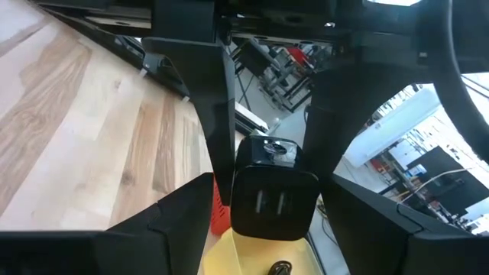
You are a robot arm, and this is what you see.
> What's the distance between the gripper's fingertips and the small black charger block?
16 mm
